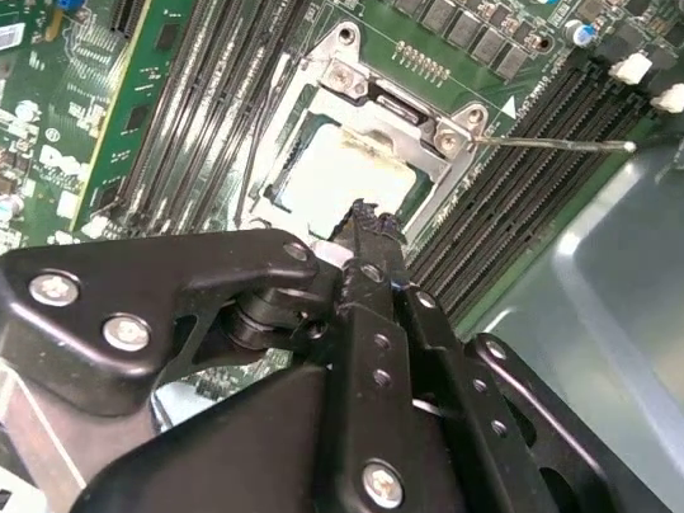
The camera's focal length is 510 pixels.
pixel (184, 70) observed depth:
17.9 cm.
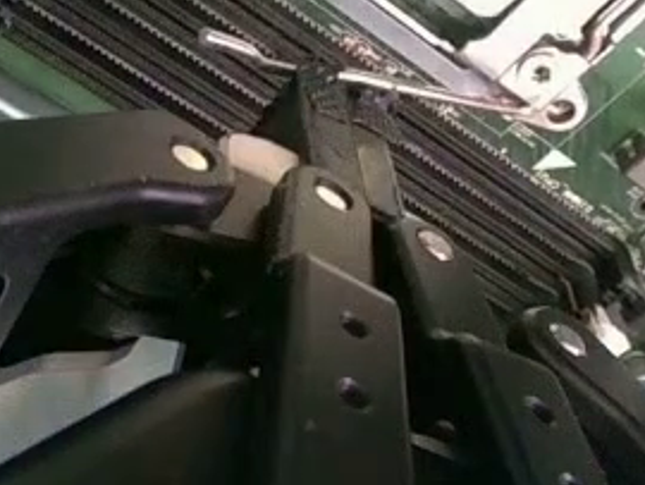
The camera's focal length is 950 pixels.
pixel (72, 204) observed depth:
9.2 cm.
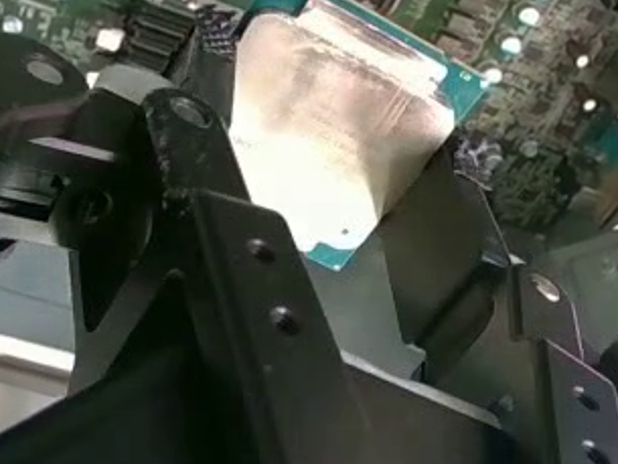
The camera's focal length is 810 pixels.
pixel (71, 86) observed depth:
10.1 cm.
